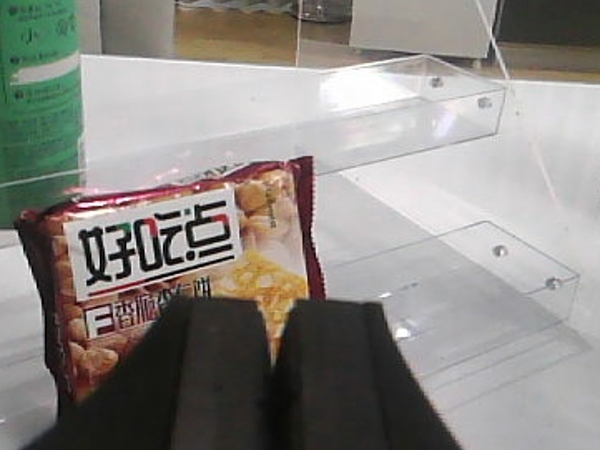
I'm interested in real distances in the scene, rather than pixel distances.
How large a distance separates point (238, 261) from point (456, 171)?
0.371 metres

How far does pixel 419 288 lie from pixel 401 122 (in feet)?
0.408

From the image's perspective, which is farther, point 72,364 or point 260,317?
point 72,364

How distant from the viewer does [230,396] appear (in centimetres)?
9.1

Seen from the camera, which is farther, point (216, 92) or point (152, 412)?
point (216, 92)

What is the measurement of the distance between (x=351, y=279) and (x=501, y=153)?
269 mm

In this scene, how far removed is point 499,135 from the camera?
78.6 centimetres

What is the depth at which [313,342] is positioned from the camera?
0.101 m

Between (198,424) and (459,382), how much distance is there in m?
0.394

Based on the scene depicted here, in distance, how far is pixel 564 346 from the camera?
0.498 metres

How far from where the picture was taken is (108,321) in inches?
13.80

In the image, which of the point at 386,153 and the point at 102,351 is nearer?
the point at 102,351

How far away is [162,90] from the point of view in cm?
85.2

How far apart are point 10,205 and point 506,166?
0.477 m

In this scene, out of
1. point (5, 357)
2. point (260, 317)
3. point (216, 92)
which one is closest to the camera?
point (260, 317)

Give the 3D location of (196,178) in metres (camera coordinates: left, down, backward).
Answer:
(0.049, -0.022, -0.382)

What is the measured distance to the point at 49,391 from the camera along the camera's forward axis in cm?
43.2

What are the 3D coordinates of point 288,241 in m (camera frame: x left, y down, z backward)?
(0.006, 0.008, -0.395)

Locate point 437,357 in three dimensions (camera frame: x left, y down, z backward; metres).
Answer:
(-0.079, 0.076, -0.479)

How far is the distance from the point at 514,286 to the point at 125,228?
29.8 cm

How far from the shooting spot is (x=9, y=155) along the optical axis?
357 millimetres

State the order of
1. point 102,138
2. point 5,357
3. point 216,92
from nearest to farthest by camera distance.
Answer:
1. point 5,357
2. point 102,138
3. point 216,92

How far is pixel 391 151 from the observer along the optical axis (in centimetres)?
48.1
